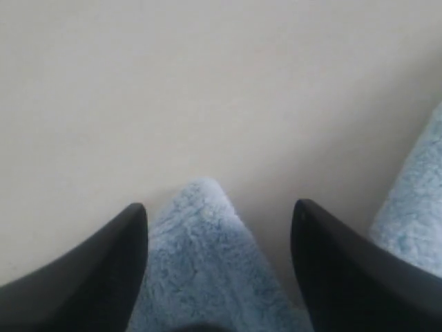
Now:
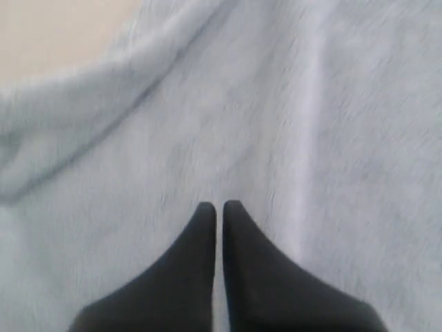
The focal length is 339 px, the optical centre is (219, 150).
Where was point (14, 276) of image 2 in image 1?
out of view
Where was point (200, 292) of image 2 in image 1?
on the gripper
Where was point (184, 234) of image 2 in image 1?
on the gripper
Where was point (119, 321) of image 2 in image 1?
on the gripper
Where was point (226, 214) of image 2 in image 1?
on the gripper
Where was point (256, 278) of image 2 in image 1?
on the gripper
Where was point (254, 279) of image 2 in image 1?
on the gripper
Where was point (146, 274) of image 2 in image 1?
on the gripper
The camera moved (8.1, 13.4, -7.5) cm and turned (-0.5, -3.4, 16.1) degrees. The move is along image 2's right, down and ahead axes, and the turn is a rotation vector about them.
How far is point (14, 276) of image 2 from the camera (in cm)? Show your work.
In image 1: out of view, so can't triangulate
Depth by eye ≈ 22.1 cm
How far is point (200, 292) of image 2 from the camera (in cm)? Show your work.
In image 1: it moves with the camera, so can't triangulate
Depth by eye ≈ 6.2 cm
